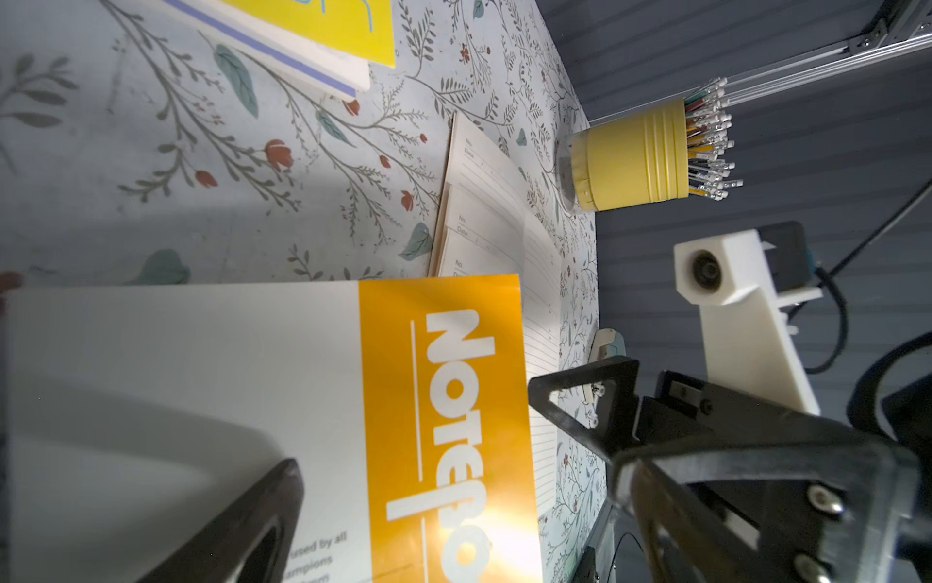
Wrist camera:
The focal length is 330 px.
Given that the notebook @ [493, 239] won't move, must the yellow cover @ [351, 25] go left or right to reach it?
Right.
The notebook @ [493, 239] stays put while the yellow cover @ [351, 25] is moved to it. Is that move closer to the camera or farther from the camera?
Farther.
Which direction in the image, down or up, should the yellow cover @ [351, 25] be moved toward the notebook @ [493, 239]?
Down.
